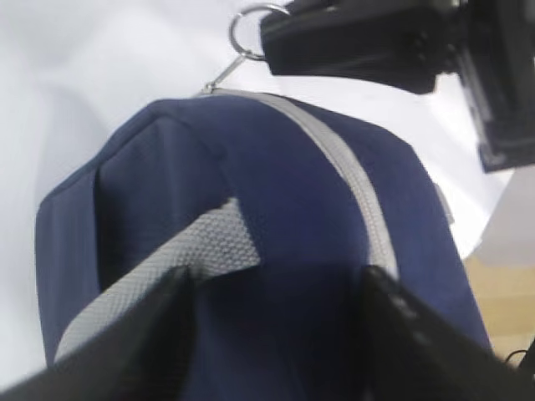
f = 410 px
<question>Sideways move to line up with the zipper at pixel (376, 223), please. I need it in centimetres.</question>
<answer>3.0 centimeters right, approximately.</answer>
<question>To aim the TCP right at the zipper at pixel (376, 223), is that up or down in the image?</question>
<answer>Head up to aim at the zipper at pixel (376, 223).</answer>
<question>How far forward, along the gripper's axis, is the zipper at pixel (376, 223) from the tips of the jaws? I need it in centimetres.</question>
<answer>About 0.8 centimeters along the axis.</answer>
